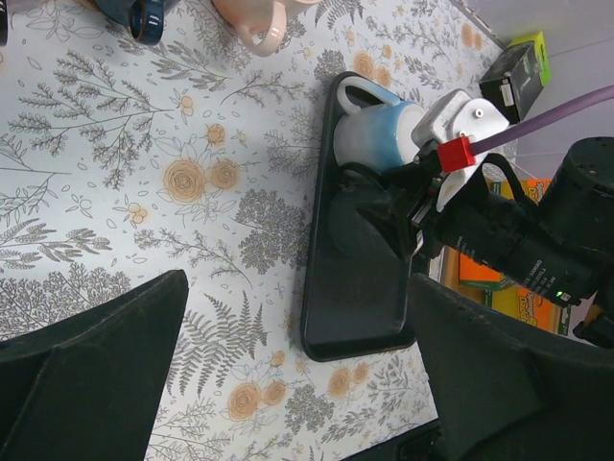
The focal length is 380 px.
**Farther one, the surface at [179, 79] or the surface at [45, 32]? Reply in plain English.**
The surface at [179, 79], it's more distant.

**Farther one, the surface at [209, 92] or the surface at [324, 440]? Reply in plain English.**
The surface at [324, 440], it's more distant.

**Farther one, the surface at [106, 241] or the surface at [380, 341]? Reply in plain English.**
The surface at [380, 341], it's more distant.

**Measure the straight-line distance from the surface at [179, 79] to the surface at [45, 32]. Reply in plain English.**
10.1 cm or so.

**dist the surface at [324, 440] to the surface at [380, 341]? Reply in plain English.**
It's about 14.9 cm.

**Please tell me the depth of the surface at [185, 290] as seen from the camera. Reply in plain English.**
Approximately 15.1 cm.

